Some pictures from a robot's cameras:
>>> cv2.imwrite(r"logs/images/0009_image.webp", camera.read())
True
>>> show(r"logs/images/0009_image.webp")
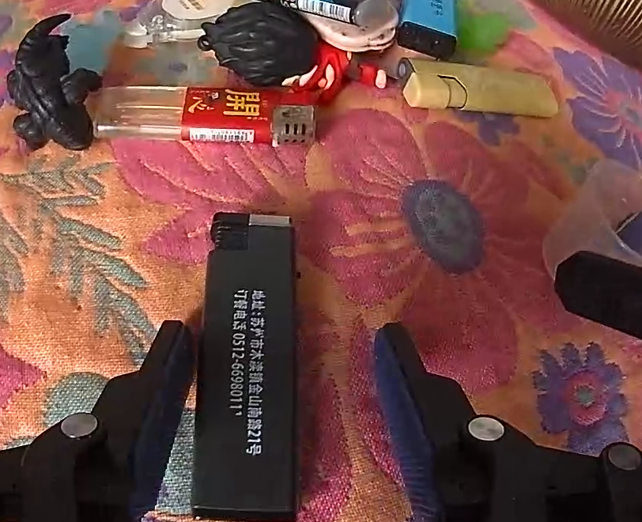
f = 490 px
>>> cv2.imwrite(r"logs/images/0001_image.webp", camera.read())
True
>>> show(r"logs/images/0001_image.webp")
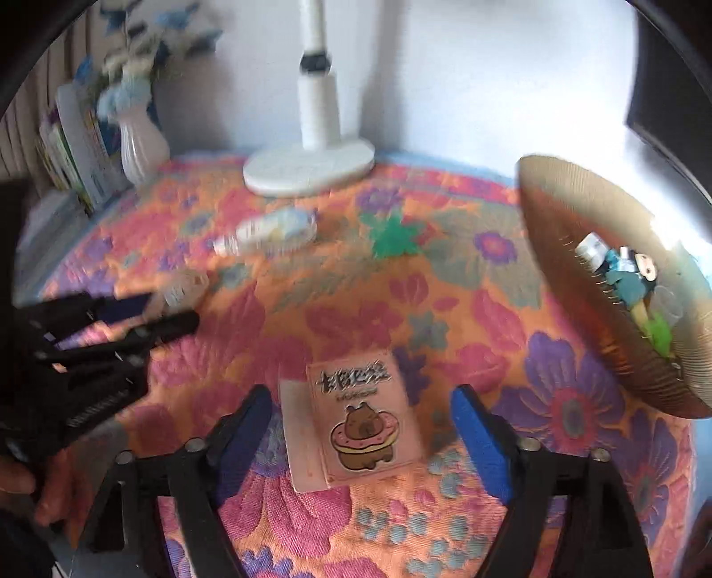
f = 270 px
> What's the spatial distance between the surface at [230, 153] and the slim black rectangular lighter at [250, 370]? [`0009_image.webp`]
7.6 centimetres
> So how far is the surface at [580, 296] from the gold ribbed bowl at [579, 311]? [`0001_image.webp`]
1.1 centimetres
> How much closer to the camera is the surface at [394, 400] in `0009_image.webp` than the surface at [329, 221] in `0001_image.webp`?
11.5 centimetres
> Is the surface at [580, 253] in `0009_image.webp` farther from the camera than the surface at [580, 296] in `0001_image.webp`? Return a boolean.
true
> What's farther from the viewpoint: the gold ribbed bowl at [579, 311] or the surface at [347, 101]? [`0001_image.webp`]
the surface at [347, 101]
